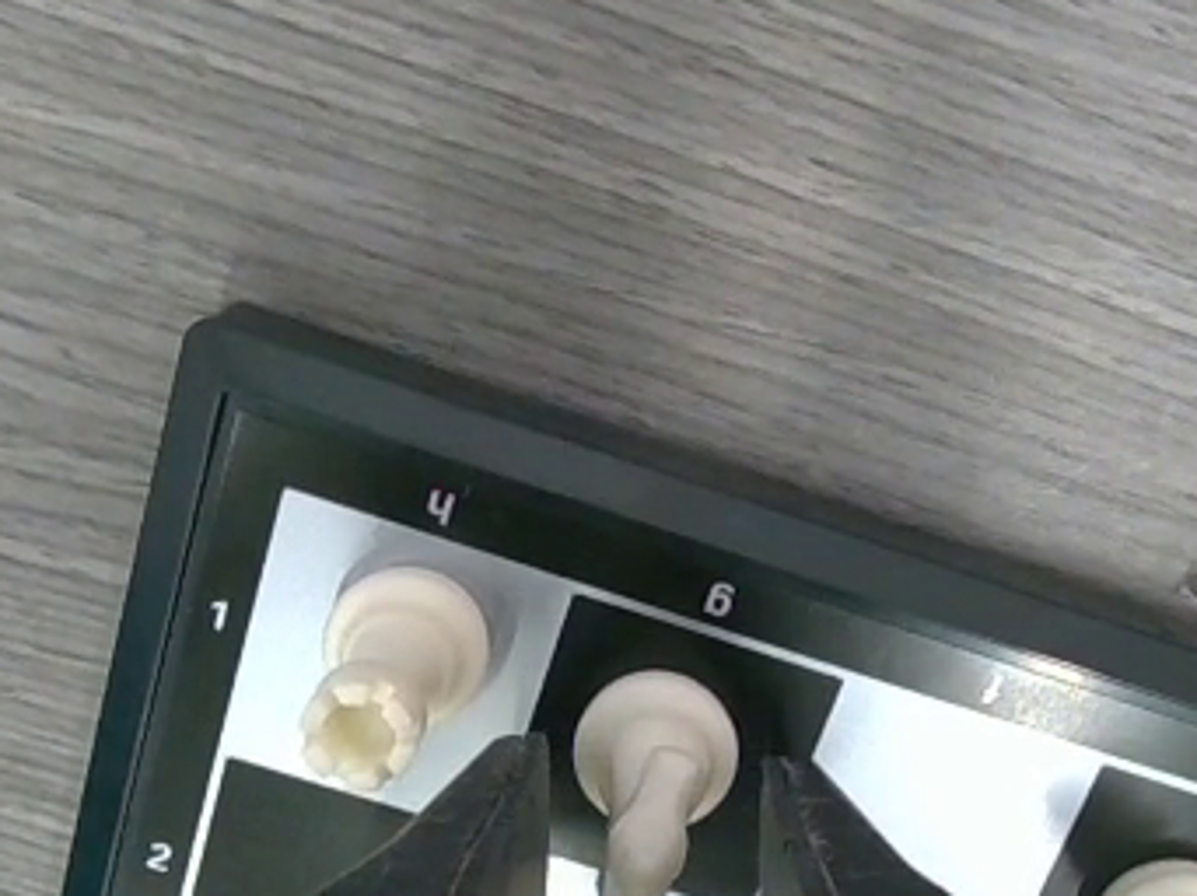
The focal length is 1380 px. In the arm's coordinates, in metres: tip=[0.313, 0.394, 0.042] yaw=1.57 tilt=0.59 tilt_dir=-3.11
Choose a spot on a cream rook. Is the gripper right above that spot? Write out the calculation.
Cream rook: pixel (390, 677)
Where the gripper would land: (648, 783)
Error right in the image ~ -0.023 m
Error up in the image ~ 0.018 m
Image right, in the arm's axes = (cos(yaw), sin(yaw)) = (cos(1.57), sin(1.57)) = (0.001, 1.000)
Image up, in the arm's axes = (-sin(yaw), cos(yaw)) = (-1.000, 0.001)
Move = error right * image right + error up * image up = -0.023 * (0.001, 1.000) + 0.018 * (-1.000, 0.001) = (-0.018, -0.023) m
New position = tip + move = (0.313, 0.394) + (-0.018, -0.023) = (0.295, 0.371) m
Length of the move = sqrt((-0.018)**2 + (-0.023)**2) = 0.029 m
Lined up (within 0.02 m)? 0.029 >= 0.02, so no
